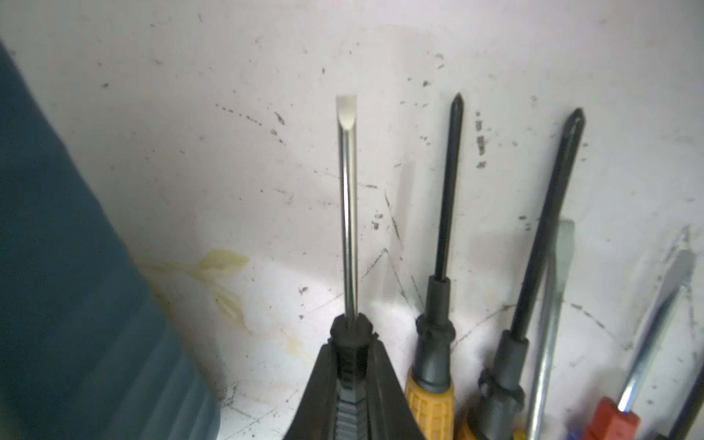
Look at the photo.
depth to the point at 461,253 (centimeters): 10.3
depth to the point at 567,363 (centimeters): 10.6
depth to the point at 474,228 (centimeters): 10.1
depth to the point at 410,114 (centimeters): 9.6
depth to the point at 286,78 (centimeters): 10.0
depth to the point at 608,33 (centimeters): 8.2
